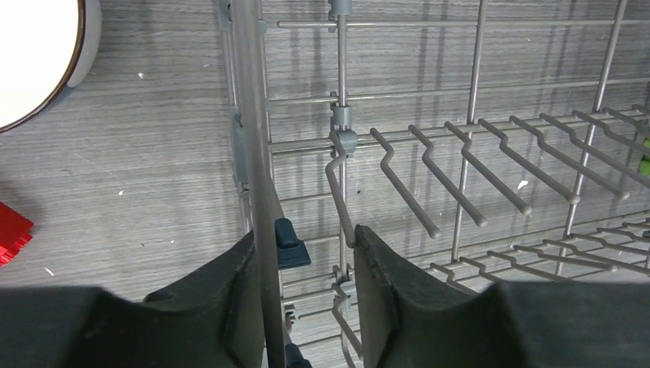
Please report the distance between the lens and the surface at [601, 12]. ~27.4 cm
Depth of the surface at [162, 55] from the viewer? ~19.8 cm
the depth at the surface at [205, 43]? ~20.2 cm
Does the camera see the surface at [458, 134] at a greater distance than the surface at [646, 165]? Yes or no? No
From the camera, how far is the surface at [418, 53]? ~24.3 cm
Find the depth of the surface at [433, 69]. ~25.0 cm
